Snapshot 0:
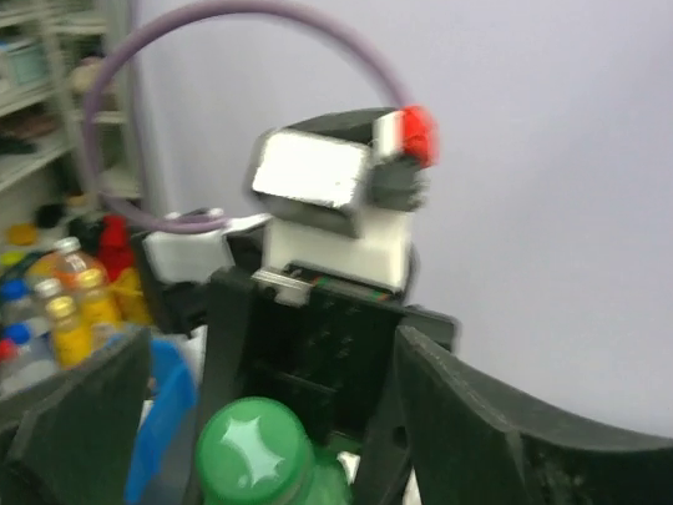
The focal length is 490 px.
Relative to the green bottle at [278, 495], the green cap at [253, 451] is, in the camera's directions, 0.2 inches to the left, 0.5 inches up and 0.0 inches back.
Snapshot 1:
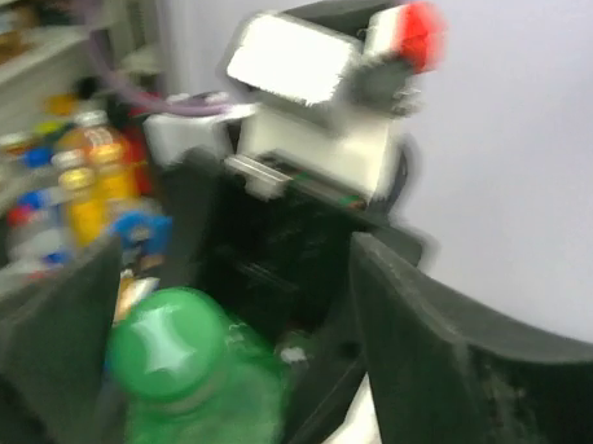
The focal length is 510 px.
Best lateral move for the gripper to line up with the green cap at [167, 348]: left.
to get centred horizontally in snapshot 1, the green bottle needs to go right.
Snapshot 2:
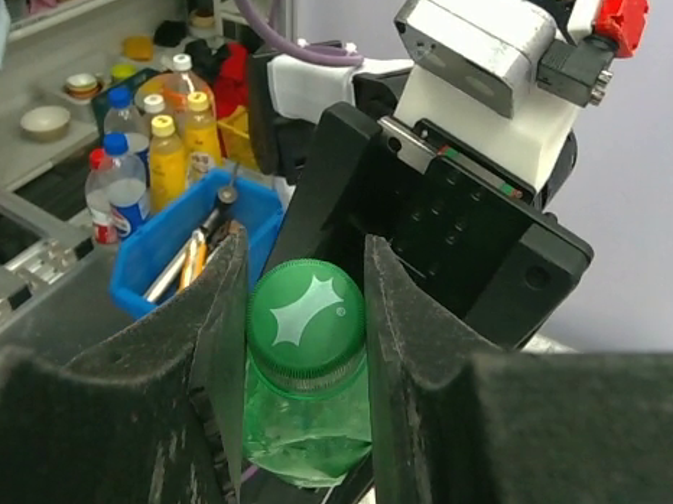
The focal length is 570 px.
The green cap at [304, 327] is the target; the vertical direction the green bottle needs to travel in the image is up.
